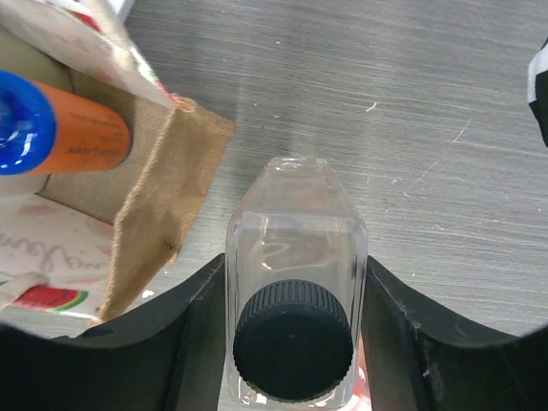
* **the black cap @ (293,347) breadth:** 3 cm.
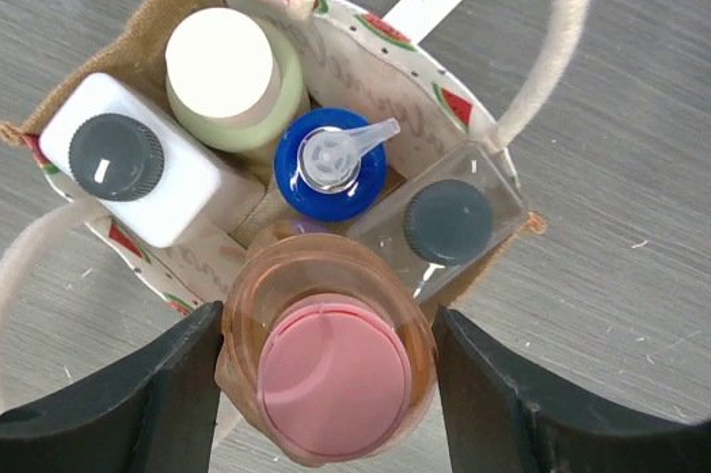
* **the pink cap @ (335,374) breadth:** 3 cm.
